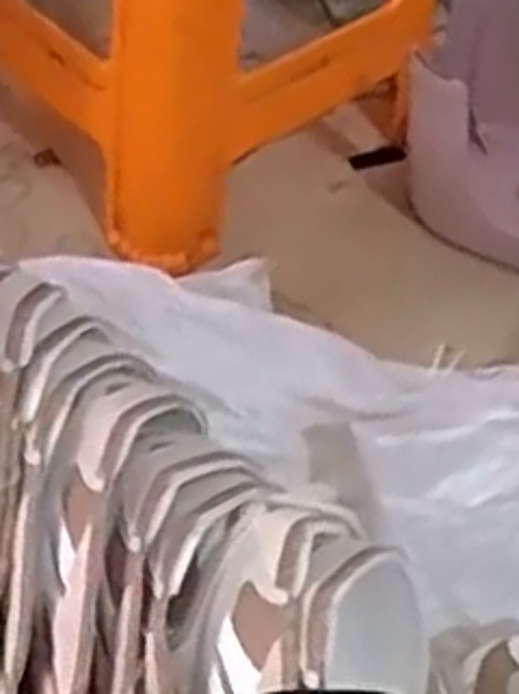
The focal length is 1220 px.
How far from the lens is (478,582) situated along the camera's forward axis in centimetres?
76.1

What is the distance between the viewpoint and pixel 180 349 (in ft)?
2.583

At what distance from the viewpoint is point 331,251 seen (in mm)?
1035

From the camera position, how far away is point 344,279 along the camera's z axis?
1.032m

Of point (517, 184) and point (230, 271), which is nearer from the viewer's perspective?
point (230, 271)

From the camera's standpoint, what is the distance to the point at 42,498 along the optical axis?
61.5 centimetres

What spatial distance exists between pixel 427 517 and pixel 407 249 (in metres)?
0.357

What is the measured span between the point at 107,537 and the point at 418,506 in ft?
0.750

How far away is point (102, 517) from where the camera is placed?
599 millimetres

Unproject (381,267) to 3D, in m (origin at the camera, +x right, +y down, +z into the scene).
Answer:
(0.104, -0.068, 1.041)

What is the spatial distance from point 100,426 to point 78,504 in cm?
4.4

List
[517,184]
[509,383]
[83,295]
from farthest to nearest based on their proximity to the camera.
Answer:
1. [517,184]
2. [509,383]
3. [83,295]

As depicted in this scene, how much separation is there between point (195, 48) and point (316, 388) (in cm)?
29.9

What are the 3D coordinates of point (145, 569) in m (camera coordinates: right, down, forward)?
(-0.054, 0.105, 0.585)

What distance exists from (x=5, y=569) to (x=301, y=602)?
153 millimetres

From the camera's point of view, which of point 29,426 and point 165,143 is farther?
point 165,143

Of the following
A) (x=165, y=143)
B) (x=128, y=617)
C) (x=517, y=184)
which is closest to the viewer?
(x=128, y=617)

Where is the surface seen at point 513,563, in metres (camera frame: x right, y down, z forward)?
(0.155, 0.132, 0.763)

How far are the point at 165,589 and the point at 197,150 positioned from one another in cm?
50.1

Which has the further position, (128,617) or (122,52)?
(122,52)

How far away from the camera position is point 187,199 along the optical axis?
40.20 inches

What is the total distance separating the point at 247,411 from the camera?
2.605ft

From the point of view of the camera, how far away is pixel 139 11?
92.6 centimetres
